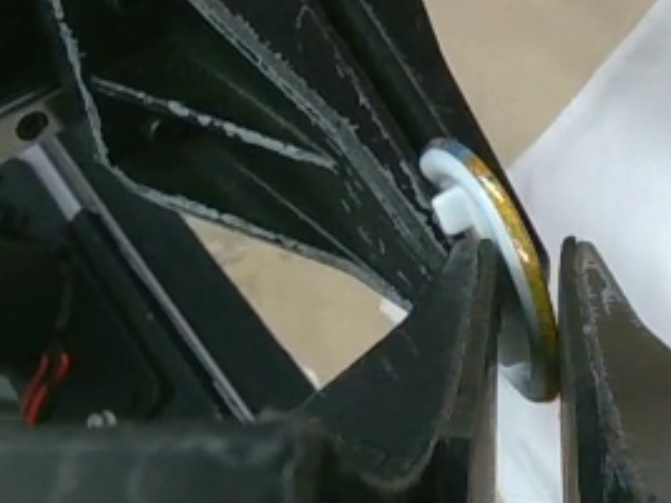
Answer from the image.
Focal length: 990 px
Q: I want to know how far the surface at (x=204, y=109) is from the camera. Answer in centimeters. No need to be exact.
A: 17 centimeters.
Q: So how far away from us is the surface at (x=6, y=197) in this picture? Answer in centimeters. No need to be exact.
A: 58 centimeters.
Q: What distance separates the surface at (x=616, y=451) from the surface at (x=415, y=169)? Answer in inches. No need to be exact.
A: 3 inches.
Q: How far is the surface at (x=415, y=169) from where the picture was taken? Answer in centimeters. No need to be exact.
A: 15 centimeters.
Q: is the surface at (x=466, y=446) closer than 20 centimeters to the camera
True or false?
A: True.
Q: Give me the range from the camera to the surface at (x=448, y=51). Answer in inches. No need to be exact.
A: 17 inches.
